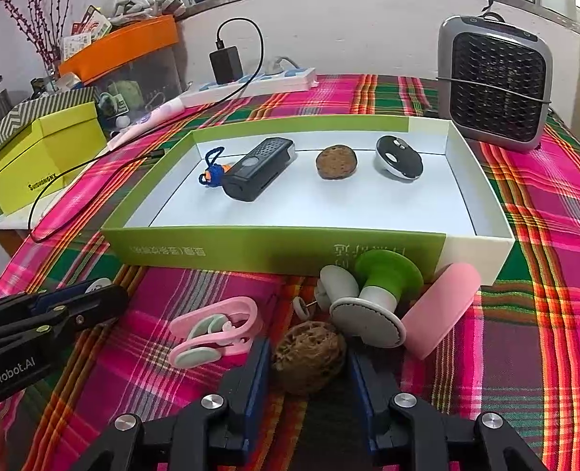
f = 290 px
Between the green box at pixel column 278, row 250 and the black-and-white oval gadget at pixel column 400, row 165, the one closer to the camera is the green box.
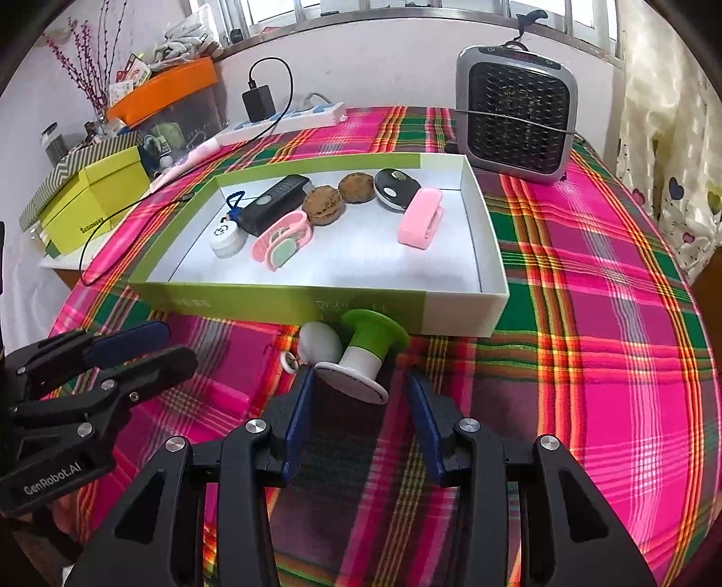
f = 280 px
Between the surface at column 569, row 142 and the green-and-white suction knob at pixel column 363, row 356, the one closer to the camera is the green-and-white suction knob at pixel column 363, row 356.
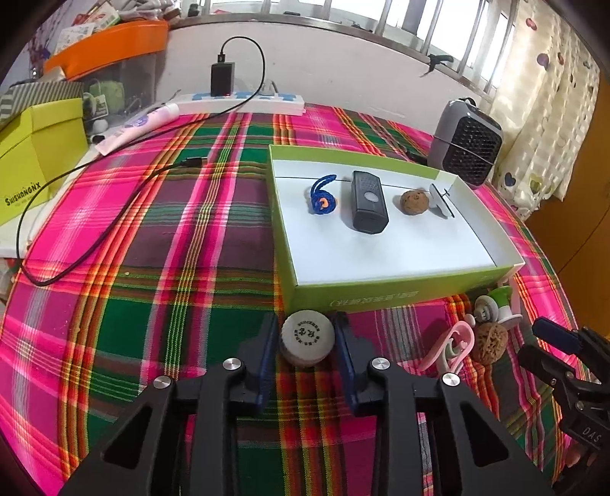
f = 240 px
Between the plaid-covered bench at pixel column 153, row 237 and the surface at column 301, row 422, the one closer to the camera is the surface at column 301, row 422.
